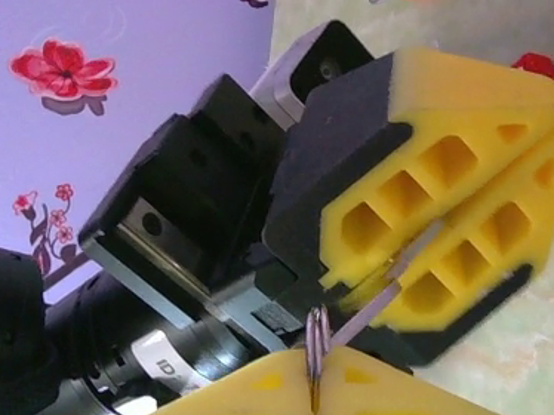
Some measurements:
How far from the key at (x=371, y=307) is the spot at (x=526, y=276)?
Answer: 3.8 cm
I'd like the distance from the camera to the spot at (x=88, y=334).
Answer: 18.3 cm
How far back from the lens is the key at (x=371, y=307)?
Answer: 12.6 cm
